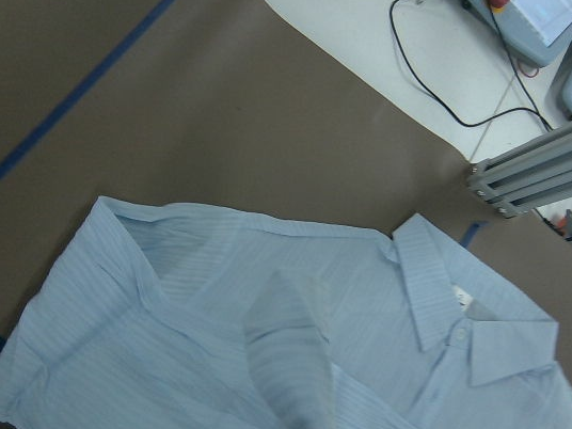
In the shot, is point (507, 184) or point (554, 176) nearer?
point (554, 176)

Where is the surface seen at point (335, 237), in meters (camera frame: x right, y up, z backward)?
(0.048, -0.022, -0.485)

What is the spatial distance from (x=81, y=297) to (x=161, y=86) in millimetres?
203

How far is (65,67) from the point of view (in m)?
0.442

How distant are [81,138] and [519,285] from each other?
0.466 m

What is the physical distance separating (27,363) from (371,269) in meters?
0.308

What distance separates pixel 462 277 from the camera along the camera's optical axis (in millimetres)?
517

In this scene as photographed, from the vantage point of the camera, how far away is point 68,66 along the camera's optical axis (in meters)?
0.443

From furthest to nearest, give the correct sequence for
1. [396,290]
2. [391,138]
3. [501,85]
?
1. [501,85]
2. [391,138]
3. [396,290]

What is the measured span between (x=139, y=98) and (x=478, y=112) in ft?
1.592

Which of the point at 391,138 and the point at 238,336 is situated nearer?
the point at 238,336

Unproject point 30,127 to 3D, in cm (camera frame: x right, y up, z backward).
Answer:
(-21.7, 7.4, -42.2)

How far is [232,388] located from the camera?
42.2 centimetres

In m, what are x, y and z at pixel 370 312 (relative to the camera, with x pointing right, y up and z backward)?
(0.082, -0.094, -0.477)

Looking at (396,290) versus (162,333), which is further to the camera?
(396,290)

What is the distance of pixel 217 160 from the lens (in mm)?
467

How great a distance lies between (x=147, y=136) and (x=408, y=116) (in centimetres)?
27.7

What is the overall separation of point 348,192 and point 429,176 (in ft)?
0.325

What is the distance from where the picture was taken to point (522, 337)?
1.696 feet

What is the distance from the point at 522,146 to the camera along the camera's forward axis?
1.576ft

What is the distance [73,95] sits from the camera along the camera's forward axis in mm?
439

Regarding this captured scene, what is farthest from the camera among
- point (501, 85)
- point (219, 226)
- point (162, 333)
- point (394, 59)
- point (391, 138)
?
point (501, 85)

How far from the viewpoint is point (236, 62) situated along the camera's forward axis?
495mm
